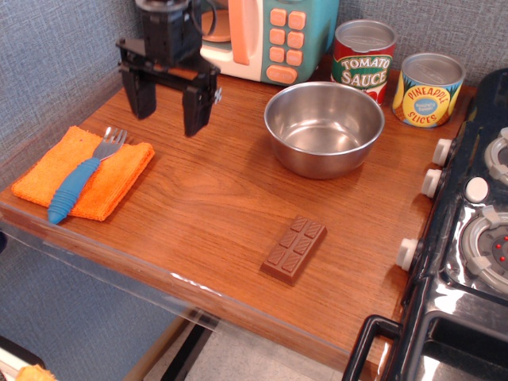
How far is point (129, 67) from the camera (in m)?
0.414
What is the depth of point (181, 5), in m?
0.366
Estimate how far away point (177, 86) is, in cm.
41.0
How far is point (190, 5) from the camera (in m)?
0.384
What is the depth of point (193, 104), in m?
0.399
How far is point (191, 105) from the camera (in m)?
0.401
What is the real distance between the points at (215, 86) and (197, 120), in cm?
3.4
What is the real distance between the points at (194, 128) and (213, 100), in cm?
3.3
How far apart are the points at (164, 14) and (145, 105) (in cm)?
10.5
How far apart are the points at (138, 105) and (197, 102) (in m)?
0.069
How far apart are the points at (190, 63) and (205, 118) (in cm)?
5.7
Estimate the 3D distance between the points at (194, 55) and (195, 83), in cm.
2.6
